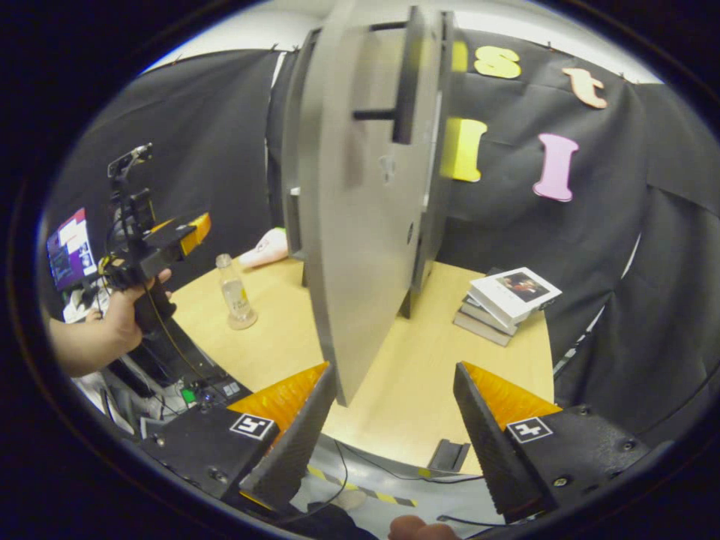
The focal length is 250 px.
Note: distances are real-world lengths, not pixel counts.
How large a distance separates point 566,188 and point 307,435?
98.0cm

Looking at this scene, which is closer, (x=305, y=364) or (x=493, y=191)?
(x=305, y=364)

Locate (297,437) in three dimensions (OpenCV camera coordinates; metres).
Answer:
(-0.030, 0.077, 0.074)

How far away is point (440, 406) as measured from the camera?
1.241 feet

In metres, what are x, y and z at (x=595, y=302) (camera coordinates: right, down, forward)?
(1.010, 0.157, 0.655)

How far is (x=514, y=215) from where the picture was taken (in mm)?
715

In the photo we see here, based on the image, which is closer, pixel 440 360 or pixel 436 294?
pixel 440 360

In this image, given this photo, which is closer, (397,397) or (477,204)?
(397,397)

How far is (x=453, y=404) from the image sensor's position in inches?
14.84

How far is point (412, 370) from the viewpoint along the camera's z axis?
1.527 ft

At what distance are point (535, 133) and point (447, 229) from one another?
0.557 metres

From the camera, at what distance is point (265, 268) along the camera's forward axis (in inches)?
33.69

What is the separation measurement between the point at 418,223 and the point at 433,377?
36.3 cm

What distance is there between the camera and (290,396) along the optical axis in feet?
0.346

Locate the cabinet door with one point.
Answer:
(364, 226)

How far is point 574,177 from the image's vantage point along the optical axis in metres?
0.531

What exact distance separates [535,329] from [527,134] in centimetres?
75.6

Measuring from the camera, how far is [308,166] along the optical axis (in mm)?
122

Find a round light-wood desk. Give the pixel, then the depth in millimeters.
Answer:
[409, 389], 422 millimeters
